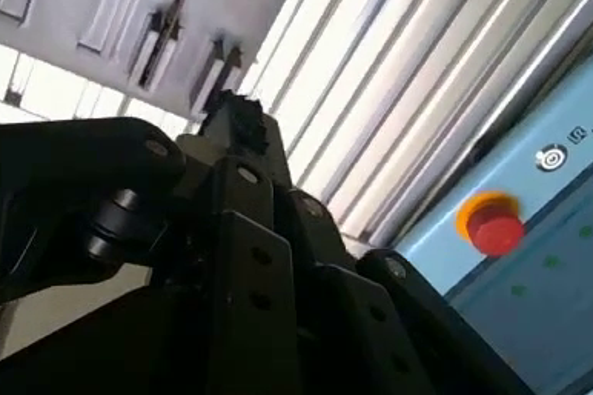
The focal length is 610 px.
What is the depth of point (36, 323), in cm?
47.8
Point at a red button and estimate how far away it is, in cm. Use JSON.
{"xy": [493, 228], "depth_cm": 33.8}
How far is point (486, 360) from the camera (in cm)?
9.9
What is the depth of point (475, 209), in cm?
34.9
